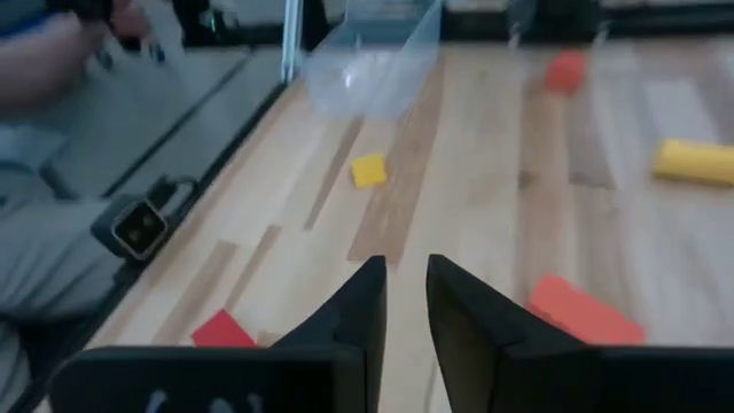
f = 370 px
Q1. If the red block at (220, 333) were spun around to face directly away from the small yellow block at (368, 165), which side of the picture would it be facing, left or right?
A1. left

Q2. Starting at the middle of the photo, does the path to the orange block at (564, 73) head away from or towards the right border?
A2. towards

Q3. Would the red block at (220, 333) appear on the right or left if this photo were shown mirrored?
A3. right

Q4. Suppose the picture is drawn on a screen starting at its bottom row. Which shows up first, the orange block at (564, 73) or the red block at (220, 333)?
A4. the red block

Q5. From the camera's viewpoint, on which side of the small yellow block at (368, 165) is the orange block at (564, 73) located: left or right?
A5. right

